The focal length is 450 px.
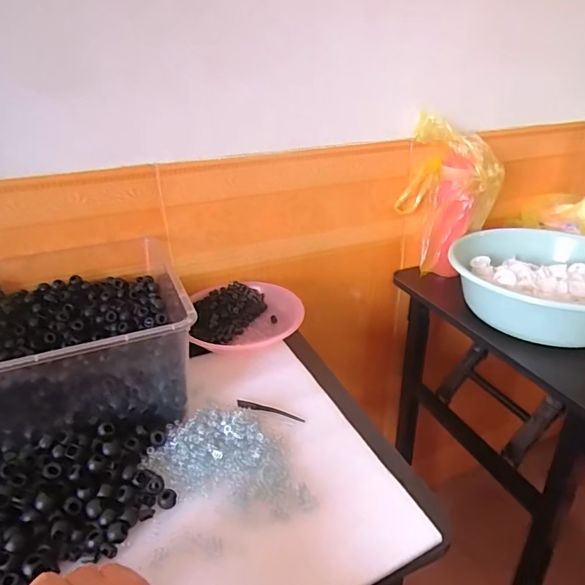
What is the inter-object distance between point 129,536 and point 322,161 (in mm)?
588

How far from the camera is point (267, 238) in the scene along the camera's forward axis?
0.762 meters

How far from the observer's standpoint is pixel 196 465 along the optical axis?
464mm

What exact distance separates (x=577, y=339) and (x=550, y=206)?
14.11 inches

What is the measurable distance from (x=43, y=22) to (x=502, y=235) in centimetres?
78.6

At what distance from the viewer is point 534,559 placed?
69.1 centimetres

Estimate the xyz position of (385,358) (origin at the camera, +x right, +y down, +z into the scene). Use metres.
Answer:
(0.211, 0.150, 1.029)

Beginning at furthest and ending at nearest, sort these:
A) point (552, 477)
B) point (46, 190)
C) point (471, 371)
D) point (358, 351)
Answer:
1. point (358, 351)
2. point (471, 371)
3. point (552, 477)
4. point (46, 190)

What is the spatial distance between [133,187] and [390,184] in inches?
17.54

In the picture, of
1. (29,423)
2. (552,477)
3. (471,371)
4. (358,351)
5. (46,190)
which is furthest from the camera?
(358,351)

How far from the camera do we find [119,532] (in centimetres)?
39.7

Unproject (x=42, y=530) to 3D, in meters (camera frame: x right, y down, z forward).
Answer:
(-0.209, 0.199, 0.381)

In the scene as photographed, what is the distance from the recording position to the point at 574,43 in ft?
3.448

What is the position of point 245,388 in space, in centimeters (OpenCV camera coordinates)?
(-6.1, 12.3, 58.6)

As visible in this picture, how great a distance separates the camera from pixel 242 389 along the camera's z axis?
1.912ft

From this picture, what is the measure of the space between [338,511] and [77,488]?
0.239 meters

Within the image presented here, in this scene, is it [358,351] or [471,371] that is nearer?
[471,371]

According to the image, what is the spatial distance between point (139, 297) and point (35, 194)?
0.609 ft

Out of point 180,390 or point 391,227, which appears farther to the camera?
point 391,227

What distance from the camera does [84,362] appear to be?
1.902 feet

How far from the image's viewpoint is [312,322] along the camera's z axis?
2.943ft

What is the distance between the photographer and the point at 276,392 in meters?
0.578
